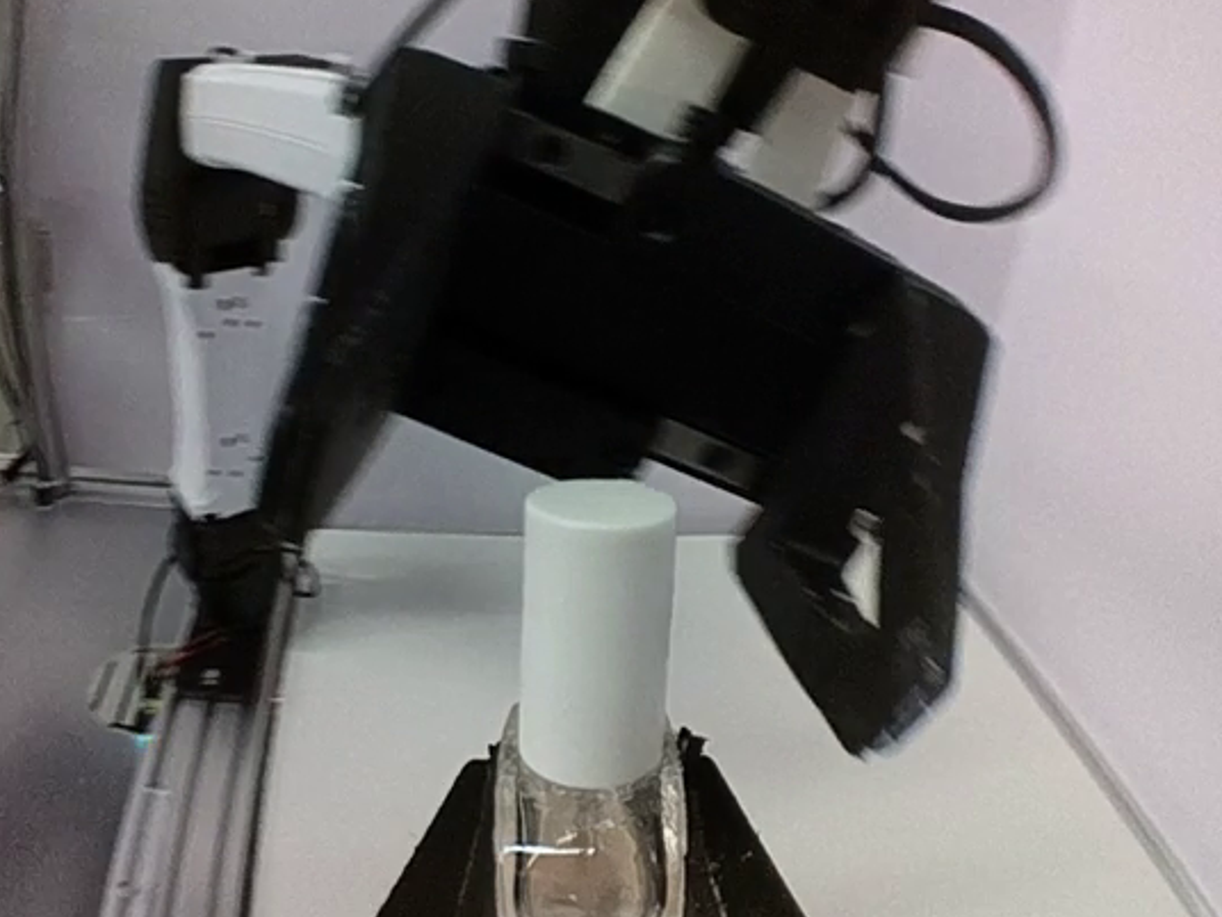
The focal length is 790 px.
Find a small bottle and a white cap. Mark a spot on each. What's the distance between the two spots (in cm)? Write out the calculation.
Small bottle: pixel (591, 783), depth ≈ 7.7 cm
White cap: pixel (600, 537), depth ≈ 7.7 cm
Difference across the image ≈ 2.8 cm
Depth difference = 7.7 - 7.7 = 0.0 cm
Straight-line distance = √(difference across the image² + depth difference²) = √(2.8² + 0.0²) = 2.8 cm
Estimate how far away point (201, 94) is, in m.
0.360
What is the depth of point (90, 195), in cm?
62.8
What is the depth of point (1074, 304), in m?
0.723
